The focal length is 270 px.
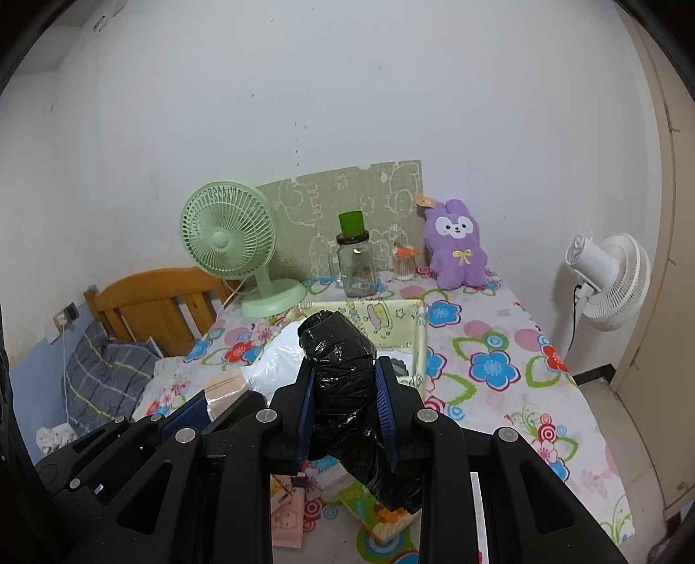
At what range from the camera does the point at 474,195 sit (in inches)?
23.65

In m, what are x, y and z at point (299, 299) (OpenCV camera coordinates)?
(-0.112, 0.006, 0.646)

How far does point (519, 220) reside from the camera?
611 mm

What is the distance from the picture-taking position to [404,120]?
534mm

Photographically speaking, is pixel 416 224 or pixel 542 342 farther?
pixel 416 224

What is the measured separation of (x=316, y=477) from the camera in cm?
25.3

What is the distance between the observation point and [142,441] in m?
0.087

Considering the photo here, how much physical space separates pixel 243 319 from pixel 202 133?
21.27 inches

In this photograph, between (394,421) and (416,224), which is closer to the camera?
(394,421)

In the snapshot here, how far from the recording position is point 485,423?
27.0 cm

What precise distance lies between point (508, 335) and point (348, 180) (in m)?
0.503

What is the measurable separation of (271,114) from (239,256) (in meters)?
0.387

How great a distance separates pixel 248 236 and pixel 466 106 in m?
0.605

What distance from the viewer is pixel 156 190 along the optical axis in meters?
0.650

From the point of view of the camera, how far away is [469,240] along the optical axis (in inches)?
21.48

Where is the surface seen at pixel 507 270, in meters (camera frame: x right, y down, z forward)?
(0.479, -0.078, 0.685)

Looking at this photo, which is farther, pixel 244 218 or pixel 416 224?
pixel 416 224
